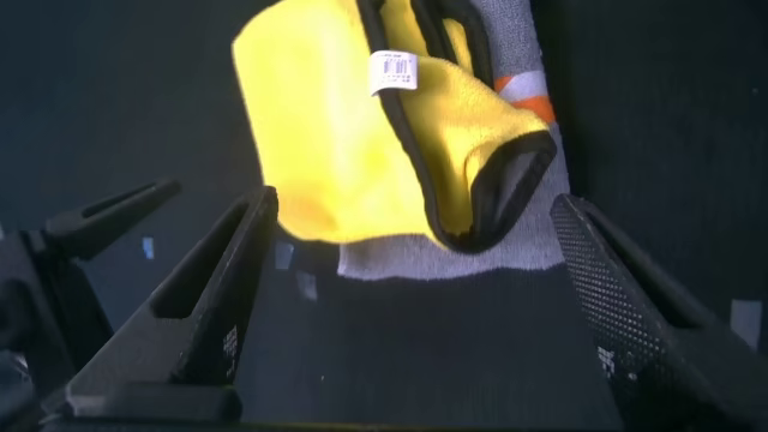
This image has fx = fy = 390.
<question>Before the grasp: does the small white tag @ (393, 65) fit within a 1 cm grip aperture? Answer yes or no.</question>
<answer>no</answer>
